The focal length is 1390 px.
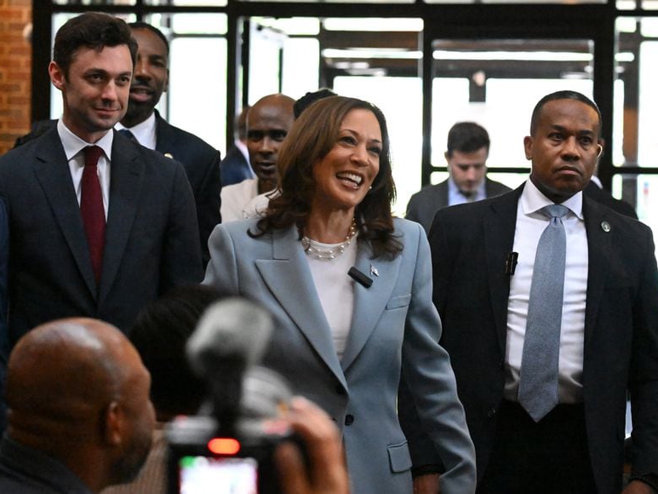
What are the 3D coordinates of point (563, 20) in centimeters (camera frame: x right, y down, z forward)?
(163, -157, 968)

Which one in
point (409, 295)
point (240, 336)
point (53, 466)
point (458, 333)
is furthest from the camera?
point (458, 333)

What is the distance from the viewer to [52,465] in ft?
6.71

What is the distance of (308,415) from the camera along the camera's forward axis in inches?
63.6

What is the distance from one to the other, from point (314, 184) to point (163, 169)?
0.63 m

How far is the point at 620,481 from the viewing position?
4527mm

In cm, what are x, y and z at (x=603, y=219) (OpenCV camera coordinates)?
(91, -9, 462)

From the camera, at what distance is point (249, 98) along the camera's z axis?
9.87 m

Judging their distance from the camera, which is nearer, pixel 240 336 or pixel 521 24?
pixel 240 336

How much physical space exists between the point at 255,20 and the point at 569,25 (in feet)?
7.23

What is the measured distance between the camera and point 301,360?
11.9 feet

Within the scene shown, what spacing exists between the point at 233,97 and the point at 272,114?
380 cm

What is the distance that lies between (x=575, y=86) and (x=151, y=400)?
26.1ft

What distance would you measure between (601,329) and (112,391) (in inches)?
107

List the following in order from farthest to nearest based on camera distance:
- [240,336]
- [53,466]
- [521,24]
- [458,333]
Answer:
[521,24], [458,333], [53,466], [240,336]

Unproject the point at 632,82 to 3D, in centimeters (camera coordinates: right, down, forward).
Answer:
(212, -115, 970)

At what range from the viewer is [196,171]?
17.1 ft

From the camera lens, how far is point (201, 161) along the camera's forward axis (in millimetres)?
5241

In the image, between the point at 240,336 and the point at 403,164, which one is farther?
the point at 403,164

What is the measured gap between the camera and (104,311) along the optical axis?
4.08 meters

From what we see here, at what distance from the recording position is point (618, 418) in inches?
176

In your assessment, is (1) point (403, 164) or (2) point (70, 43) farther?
(1) point (403, 164)

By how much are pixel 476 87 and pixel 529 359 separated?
5.57 metres
